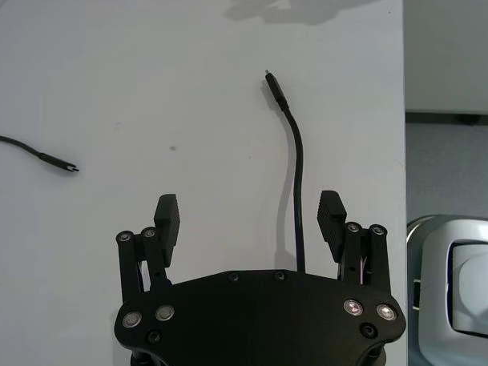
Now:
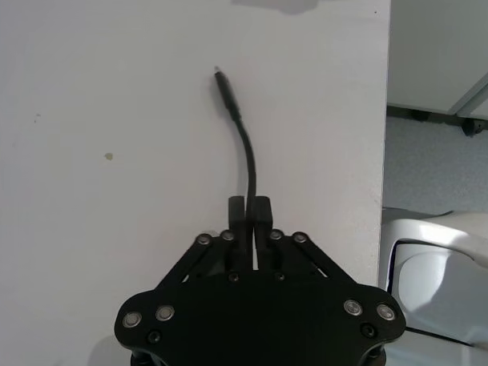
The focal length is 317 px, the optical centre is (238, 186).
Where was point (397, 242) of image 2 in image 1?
[453, 244]
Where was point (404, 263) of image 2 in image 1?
[463, 265]
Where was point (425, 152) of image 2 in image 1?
[479, 156]
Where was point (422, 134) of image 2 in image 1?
[474, 138]
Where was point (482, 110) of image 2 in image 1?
out of view
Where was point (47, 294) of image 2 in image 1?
hidden
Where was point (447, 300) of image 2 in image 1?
out of view
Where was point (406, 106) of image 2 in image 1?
[452, 110]
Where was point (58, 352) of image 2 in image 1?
hidden
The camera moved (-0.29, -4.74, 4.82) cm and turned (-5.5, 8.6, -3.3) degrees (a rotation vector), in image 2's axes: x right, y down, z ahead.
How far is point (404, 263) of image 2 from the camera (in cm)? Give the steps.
In image 1: (463, 265)
Lens distortion: small
With the camera's turn undone = (463, 265) rotated by (5.5, -8.6, 3.3) degrees = (391, 238)
Shift in y = 238 - 263 = -25 px
Pixels from centre = 238 - 186 = 52 px
Depth = (focal length · move down - pixels from centre · move ahead) / shift = (317 · (-4.74) - 52 · 4.82) / (-25) = (-1502.58 - 250.64) / (-25) = -1753.22 / (-25) = 70.1 cm
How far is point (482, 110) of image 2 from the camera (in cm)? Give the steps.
In image 1: out of view, so can't triangulate
Estimated depth ≈ 102.8 cm
